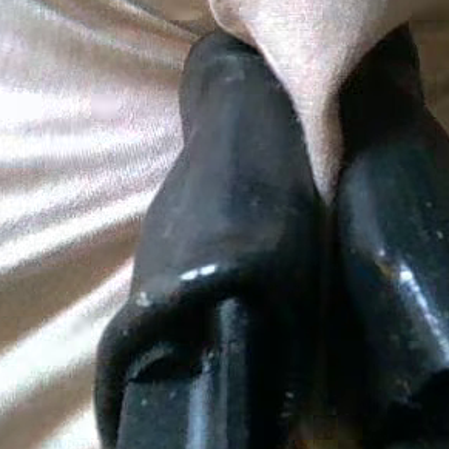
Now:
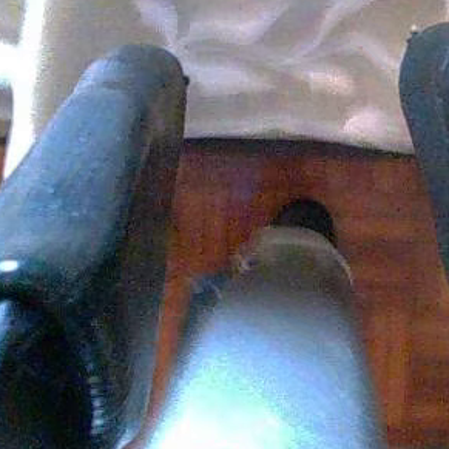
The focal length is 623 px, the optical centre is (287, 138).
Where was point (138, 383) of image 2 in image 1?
on the gripper
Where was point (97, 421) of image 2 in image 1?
on the gripper
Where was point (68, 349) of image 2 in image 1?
on the gripper
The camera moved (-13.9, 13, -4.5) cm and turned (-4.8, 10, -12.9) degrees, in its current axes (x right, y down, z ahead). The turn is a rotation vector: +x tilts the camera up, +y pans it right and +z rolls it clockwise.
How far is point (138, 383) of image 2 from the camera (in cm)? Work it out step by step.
In image 1: it moves with the camera, so can't triangulate
Depth by eye: about 6.9 cm
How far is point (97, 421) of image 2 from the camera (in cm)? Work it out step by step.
In image 1: it moves with the camera, so can't triangulate
Depth by eye: about 6.5 cm
